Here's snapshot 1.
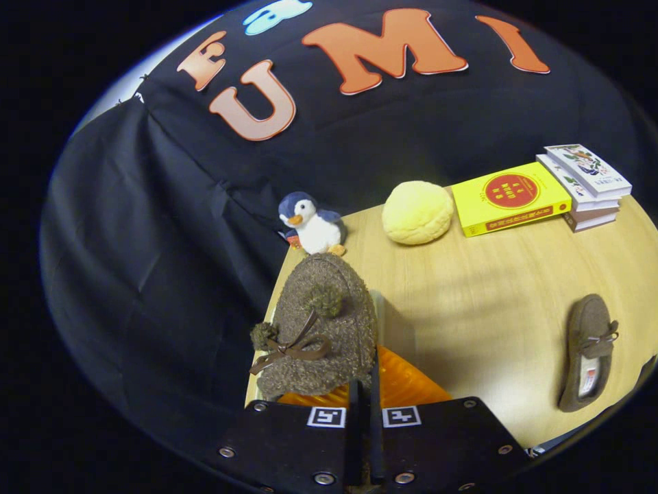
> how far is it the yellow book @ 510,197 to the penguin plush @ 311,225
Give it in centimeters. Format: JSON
{"answer_cm": 48.9}
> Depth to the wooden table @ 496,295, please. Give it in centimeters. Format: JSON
{"answer_cm": 30.7}
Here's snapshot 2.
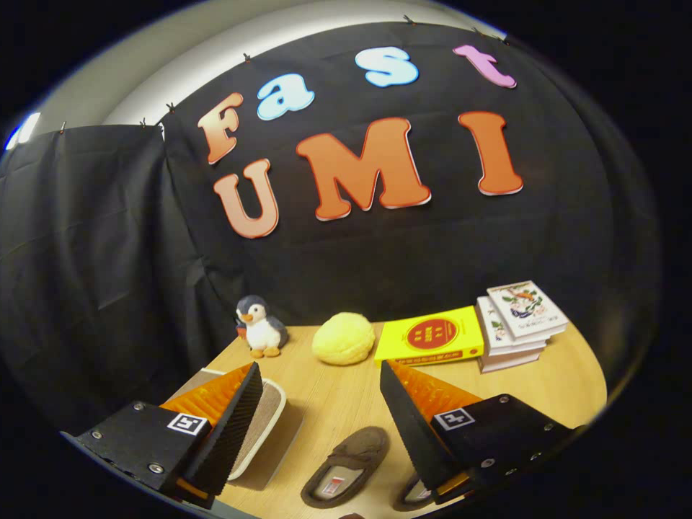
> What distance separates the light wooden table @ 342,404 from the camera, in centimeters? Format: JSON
{"answer_cm": 41.7}
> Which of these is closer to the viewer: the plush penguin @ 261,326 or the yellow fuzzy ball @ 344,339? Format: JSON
{"answer": "yellow fuzzy ball"}
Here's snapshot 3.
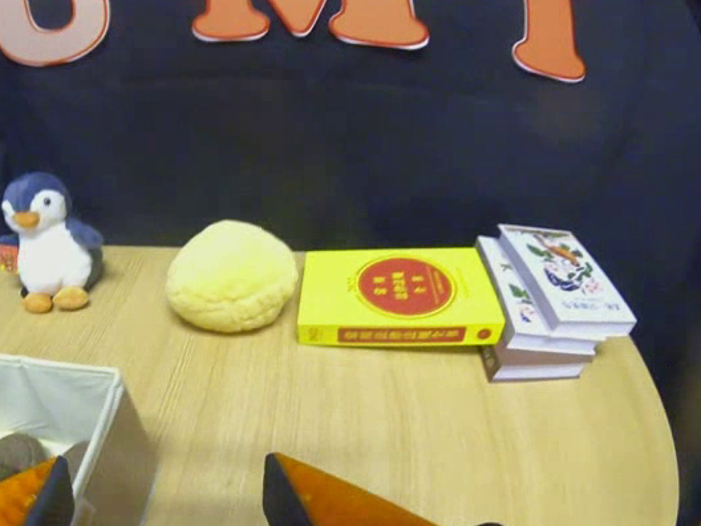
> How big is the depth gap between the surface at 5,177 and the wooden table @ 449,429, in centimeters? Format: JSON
{"answer_cm": 25.8}
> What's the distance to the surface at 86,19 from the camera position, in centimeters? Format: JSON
{"answer_cm": 52.7}
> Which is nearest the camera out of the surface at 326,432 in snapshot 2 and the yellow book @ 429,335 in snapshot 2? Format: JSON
{"answer": "surface at 326,432 in snapshot 2"}
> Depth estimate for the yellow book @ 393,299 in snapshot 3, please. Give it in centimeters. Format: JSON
{"answer_cm": 56.5}
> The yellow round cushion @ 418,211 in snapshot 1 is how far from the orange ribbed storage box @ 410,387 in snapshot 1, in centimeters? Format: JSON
{"answer_cm": 40.3}
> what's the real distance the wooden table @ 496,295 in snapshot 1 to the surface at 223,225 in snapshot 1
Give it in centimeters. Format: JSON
{"answer_cm": 94.2}
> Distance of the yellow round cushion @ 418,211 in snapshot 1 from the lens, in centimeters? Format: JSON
{"answer_cm": 42.2}
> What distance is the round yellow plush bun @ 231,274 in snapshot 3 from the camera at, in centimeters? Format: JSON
{"answer_cm": 50.2}
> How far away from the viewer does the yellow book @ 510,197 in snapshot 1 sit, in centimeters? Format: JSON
{"answer_cm": 35.7}
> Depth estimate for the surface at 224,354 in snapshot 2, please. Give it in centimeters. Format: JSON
{"answer_cm": 68.7}
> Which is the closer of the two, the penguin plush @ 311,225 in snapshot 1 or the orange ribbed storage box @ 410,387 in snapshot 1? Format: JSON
{"answer": "orange ribbed storage box"}
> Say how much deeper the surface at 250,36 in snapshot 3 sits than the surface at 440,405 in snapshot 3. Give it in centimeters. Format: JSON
{"answer_cm": 8.8}
